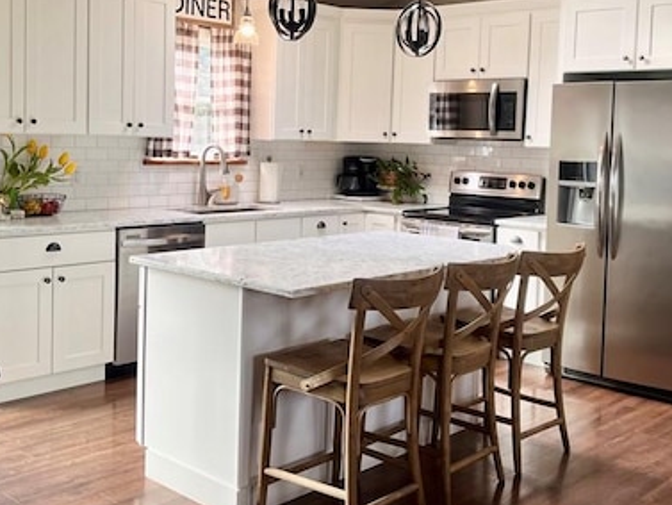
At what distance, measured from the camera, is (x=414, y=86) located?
6.32 meters

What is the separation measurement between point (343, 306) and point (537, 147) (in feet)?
9.08

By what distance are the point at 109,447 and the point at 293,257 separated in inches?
49.9

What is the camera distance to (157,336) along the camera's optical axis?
3.55 meters

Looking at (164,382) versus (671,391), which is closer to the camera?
(164,382)

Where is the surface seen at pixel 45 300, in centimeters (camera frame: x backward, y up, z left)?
(-456, -25, 154)

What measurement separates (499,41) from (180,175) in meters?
2.38

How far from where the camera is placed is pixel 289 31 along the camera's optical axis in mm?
3471

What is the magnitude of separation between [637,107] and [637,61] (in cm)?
30

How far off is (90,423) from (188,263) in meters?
1.36

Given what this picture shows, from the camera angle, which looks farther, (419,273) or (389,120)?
(389,120)

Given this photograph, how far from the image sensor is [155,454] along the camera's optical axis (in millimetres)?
3598

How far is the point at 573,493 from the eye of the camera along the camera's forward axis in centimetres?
361

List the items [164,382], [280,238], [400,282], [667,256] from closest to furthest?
[400,282]
[164,382]
[667,256]
[280,238]

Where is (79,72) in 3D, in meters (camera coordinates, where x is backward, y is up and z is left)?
(-4.83, 1.03, 1.47)

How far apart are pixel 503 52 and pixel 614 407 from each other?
2.47 meters

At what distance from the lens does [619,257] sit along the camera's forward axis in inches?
194

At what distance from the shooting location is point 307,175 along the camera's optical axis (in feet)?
22.0

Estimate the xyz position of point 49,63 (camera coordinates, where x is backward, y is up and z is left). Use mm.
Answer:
(-4680, 1049, 1593)

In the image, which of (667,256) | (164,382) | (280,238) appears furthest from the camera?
(280,238)

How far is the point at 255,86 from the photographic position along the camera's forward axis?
610cm

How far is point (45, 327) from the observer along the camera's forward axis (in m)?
4.58
